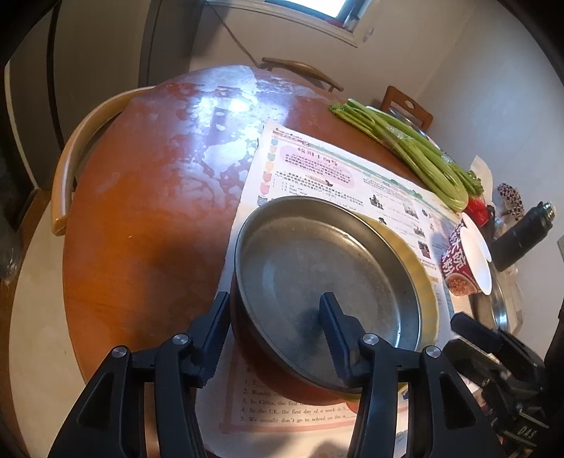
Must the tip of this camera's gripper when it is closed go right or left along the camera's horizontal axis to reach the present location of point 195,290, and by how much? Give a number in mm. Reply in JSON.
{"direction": "left", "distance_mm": 55}

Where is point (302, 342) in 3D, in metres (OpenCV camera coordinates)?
(0.013, 0.055, 0.109)

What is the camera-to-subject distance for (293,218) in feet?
0.499

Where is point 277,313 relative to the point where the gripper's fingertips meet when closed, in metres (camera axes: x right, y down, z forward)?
(0.000, 0.004, -0.016)

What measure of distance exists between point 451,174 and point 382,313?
471 millimetres

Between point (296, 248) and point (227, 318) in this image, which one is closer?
point (227, 318)

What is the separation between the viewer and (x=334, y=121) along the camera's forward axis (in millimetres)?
409

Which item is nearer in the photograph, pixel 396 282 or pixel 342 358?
pixel 342 358

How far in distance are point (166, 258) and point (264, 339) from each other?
9.9 centimetres

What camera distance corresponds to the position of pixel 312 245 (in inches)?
5.97

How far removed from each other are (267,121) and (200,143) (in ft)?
0.419

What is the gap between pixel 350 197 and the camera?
25.6 centimetres

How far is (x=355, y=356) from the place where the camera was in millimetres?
70

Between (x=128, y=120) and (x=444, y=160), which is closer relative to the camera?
(x=128, y=120)

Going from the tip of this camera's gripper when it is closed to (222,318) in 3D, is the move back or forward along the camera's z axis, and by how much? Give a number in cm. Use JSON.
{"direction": "back", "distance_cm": 3.4}

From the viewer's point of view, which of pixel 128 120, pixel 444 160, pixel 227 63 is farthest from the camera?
pixel 227 63

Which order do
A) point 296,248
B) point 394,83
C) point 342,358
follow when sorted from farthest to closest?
point 394,83 > point 296,248 > point 342,358

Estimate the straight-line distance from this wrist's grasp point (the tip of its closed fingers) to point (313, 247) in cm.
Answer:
4.4

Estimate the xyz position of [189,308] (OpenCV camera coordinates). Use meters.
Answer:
(-0.058, 0.043, 0.129)

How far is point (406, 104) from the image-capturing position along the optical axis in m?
0.984

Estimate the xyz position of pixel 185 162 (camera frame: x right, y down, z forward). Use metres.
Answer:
(-0.095, -0.080, 0.197)

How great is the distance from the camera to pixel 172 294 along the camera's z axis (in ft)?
0.424

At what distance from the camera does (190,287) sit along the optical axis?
137 mm

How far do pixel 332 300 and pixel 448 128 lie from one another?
150.6 cm

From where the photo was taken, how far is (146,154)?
0.186 m

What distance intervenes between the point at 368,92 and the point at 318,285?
4.999 ft

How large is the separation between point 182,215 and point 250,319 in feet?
0.379
